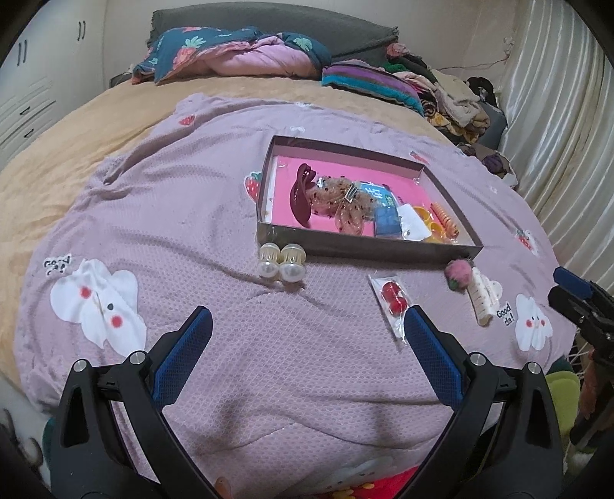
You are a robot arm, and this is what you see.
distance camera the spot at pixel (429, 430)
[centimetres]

From where the picture was taken, the spot at pixel (429, 430) is about 14.9 cm away.

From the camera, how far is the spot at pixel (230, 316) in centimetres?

The spot at pixel (230, 316) has a depth from the camera of 19.0 cm.

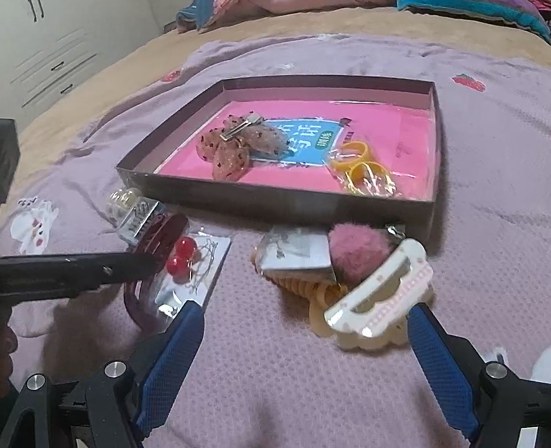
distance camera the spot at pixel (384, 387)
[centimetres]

From where the picture was taken, the spot at pixel (384, 387) is about 14.3 cm away.

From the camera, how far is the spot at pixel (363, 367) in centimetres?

The spot at pixel (363, 367) has a depth from the camera of 15.4 cm.

